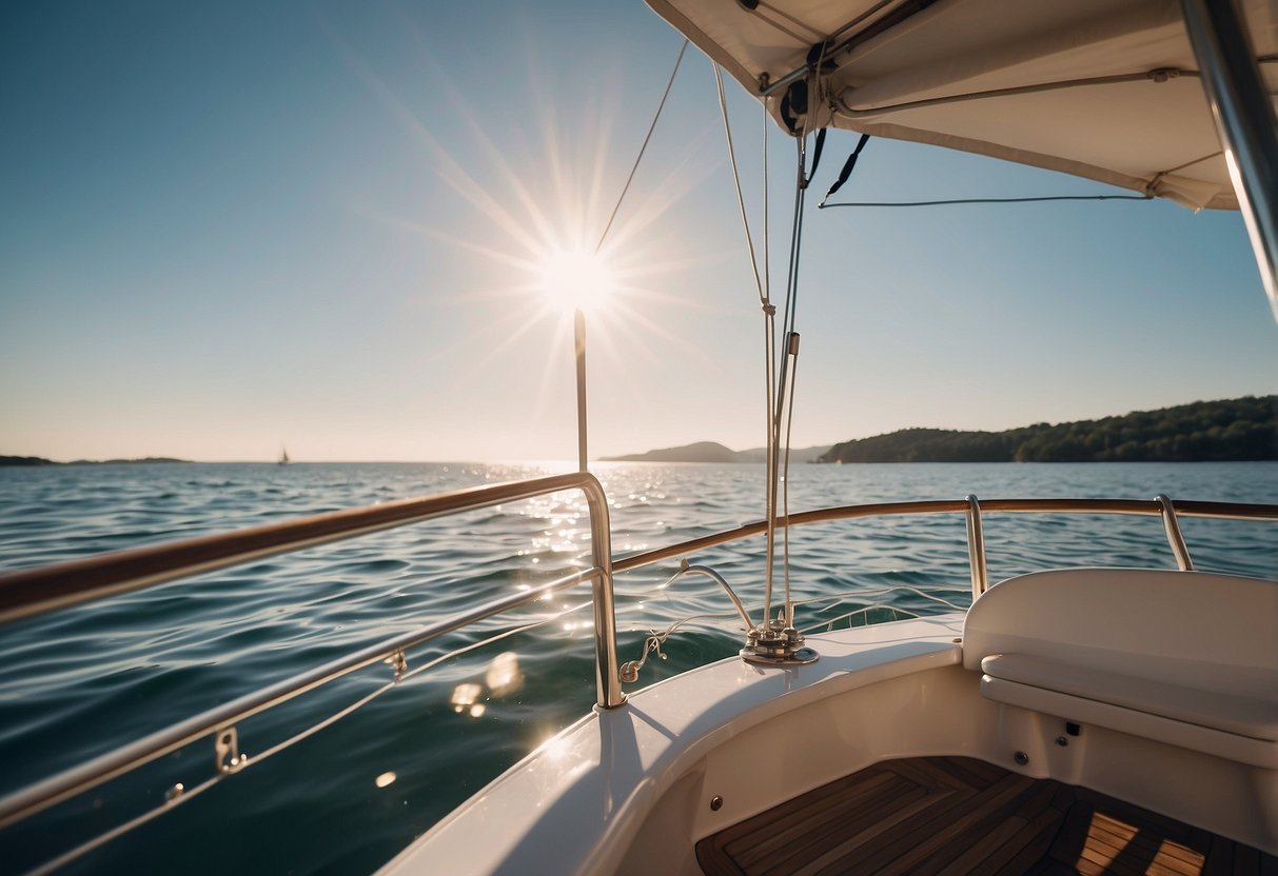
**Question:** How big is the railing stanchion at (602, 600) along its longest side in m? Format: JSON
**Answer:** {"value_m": 0.53}

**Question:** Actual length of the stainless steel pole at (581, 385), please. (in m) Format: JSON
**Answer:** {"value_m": 0.37}

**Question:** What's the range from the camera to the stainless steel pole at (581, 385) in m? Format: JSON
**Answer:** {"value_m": 1.56}

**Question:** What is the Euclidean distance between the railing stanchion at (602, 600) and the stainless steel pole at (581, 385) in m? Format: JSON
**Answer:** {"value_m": 0.49}

